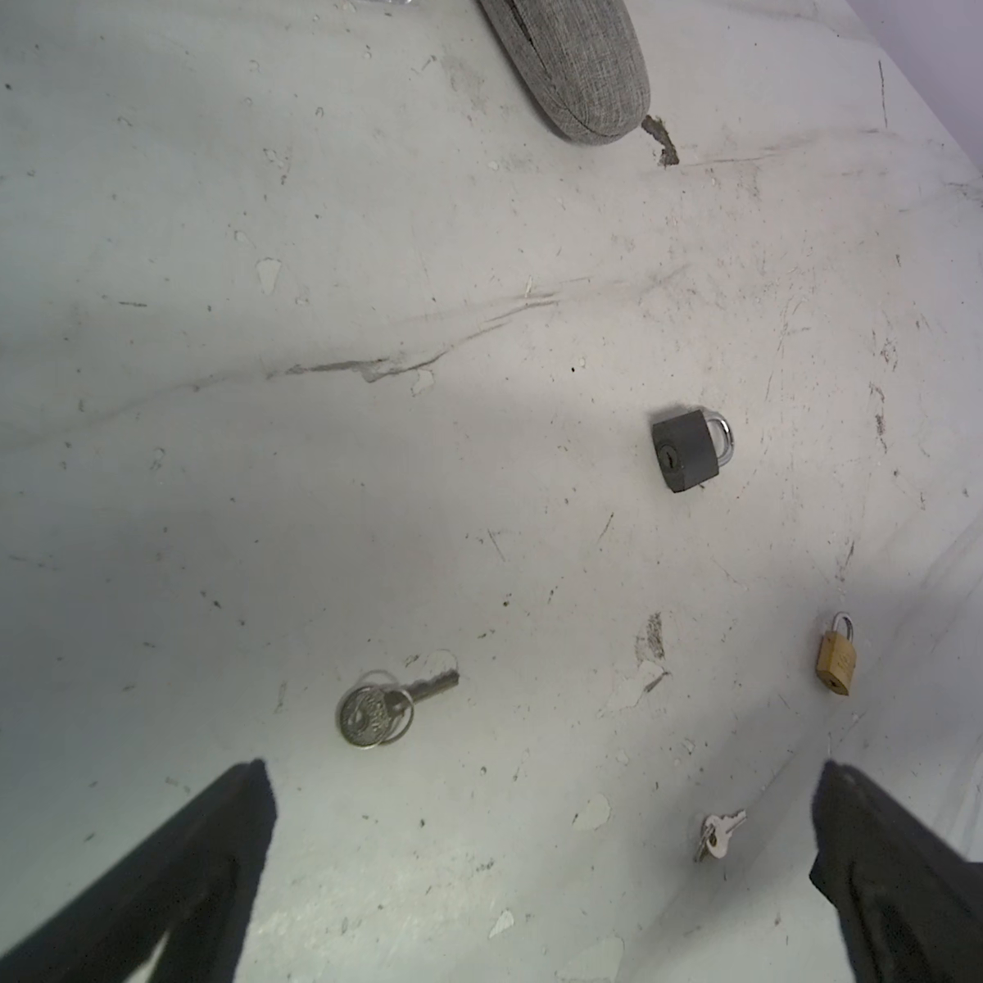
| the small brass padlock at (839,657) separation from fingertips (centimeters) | 27.4 |
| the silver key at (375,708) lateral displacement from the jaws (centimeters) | 5.2 to the left |
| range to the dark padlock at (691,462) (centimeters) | 25.5 |
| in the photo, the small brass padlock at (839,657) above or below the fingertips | above |
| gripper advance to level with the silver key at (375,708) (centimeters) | 6.2 |
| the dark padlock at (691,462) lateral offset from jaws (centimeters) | 6.8 to the right |
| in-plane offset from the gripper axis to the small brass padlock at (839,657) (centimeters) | 16.6 to the right, 13.3 down |
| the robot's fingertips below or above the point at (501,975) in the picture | above |
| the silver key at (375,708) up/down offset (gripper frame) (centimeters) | 4.6 down |
